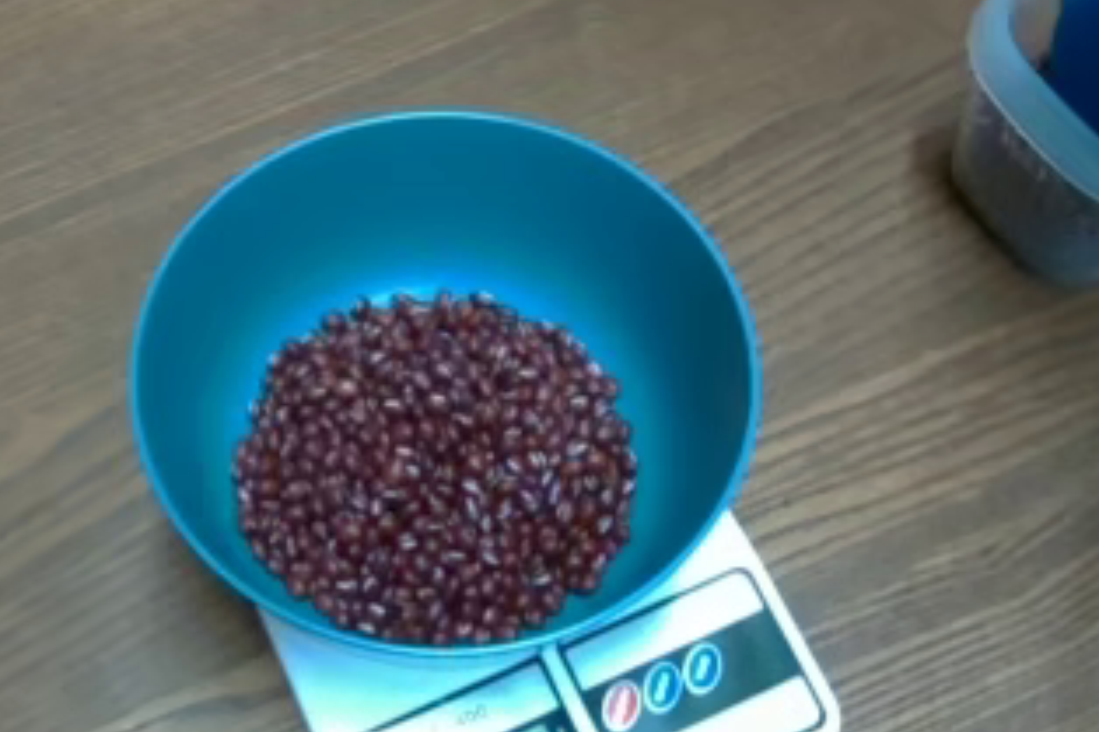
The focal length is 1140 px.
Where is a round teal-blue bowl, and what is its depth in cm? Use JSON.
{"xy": [418, 201], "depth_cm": 35.7}
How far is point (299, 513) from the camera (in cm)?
33.9
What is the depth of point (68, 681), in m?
0.38
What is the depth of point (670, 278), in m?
0.33
